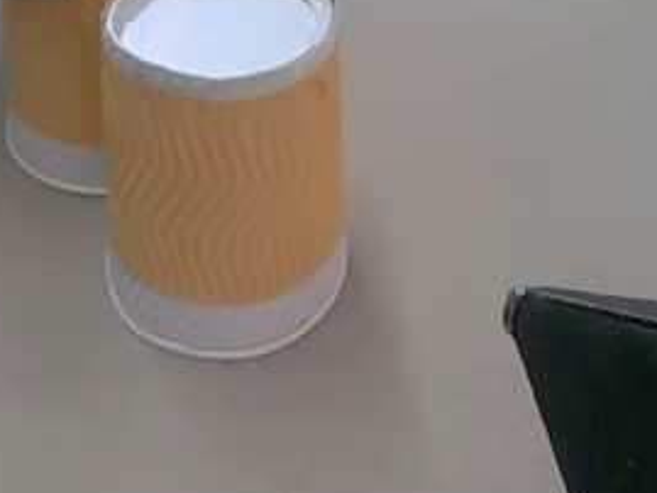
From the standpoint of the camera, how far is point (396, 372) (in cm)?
27.2

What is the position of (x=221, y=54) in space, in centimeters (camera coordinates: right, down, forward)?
(-2.5, -4.4, 21.8)

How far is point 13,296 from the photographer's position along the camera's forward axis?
0.909ft

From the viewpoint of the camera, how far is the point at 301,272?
260mm

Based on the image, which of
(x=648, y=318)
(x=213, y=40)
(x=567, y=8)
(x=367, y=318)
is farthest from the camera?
(x=567, y=8)

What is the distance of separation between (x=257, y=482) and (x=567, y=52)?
213mm

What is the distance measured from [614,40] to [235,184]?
8.19 inches

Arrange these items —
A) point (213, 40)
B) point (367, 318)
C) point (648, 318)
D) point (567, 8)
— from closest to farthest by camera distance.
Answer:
point (648, 318) → point (213, 40) → point (367, 318) → point (567, 8)

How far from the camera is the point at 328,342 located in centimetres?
27.6

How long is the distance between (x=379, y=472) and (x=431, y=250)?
3.05 inches

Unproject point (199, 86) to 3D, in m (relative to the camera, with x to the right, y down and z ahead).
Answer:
(-0.029, -0.036, 0.214)

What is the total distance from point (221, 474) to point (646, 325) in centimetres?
17.8

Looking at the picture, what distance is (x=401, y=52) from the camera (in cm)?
36.9

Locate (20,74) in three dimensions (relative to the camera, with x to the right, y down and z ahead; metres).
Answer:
(-0.093, -0.053, 0.283)

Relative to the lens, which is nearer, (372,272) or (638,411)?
(638,411)

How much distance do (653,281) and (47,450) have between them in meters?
0.180

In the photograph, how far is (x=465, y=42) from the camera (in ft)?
1.233

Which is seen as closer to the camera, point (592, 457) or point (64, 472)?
point (592, 457)

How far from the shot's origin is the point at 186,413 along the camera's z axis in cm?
25.7

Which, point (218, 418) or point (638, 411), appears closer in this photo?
point (638, 411)

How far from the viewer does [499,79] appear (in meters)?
0.362

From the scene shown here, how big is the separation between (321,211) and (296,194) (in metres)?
0.014

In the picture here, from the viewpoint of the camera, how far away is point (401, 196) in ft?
1.036
